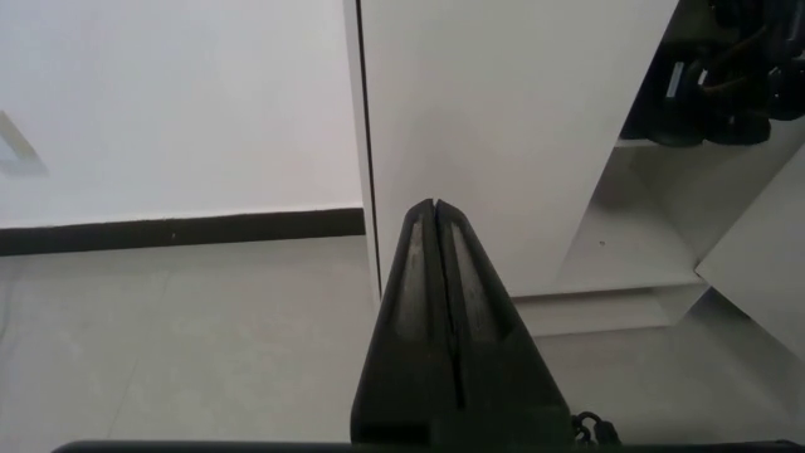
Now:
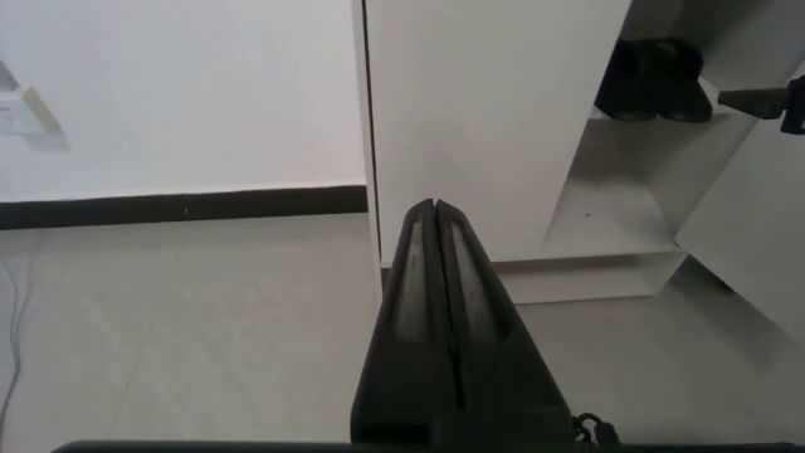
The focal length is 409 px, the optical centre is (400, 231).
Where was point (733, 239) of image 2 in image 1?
[767, 277]
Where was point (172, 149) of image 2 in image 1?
[157, 173]
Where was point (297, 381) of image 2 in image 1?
[291, 426]
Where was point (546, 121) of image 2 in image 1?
[565, 157]
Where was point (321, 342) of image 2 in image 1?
[317, 382]
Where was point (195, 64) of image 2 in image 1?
[178, 85]
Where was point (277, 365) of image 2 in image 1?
[270, 407]
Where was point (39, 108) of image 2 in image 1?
[11, 133]
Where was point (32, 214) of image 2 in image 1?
[9, 241]
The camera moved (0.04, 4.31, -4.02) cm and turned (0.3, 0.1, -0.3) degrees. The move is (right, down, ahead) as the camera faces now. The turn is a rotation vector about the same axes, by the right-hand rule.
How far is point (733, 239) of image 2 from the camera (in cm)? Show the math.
Same point in image 1: (767, 277)
Lens distortion: too large to triangulate
Depth by eye ≈ 46.0 cm
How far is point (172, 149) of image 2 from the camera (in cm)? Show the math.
Same point in image 1: (157, 173)
Lens distortion: small
Corrected for the turn = (157, 173) rotated by (-0.3, -0.1, 0.3) degrees = (157, 174)
Parallax in y = 174 - 149 = 25 px
Pixels from centre = 174 - 231 = -57 px
Depth = (focal length · move down - pixels from centre · move ahead) / parallax = (409 · 4.31 - (-57) · (-4.02)) / 25 = (1762.79 - 229.14) / 25 = 1533.65 / 25 = 61.3 cm
